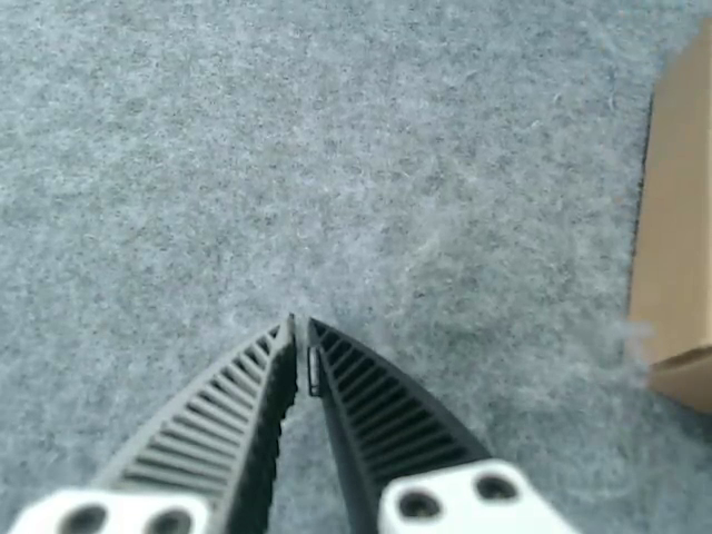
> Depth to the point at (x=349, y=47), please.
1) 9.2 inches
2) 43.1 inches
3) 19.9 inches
1
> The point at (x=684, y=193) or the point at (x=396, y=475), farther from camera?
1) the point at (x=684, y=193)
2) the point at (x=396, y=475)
1
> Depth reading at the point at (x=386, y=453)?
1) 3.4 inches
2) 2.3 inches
1
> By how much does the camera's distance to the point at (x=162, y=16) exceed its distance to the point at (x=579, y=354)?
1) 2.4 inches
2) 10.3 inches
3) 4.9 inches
1
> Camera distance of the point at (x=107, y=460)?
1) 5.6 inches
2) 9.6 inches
1
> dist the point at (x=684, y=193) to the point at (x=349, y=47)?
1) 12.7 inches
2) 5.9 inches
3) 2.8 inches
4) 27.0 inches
2
